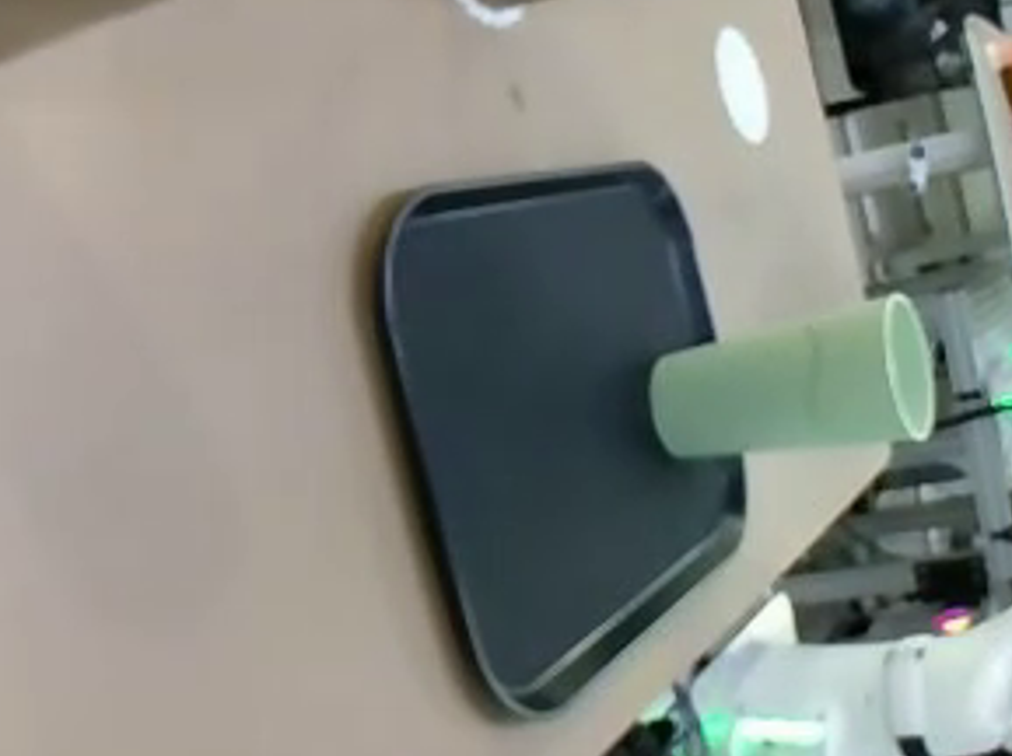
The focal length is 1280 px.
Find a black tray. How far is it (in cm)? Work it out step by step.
Position in the image: (534, 292)
Edge pixels: (512, 185), (622, 644)
Span in the image = √((622 − 512)² + (644 − 185)²) = 472 px
Actual span ≈ 25.7 cm
Distance from the camera = focal length × actual span ÷ span in the image = 1280 × 25.7 ÷ 472 = 69.7 cm
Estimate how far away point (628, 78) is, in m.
0.834
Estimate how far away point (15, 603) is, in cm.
35.8
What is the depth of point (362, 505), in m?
0.525
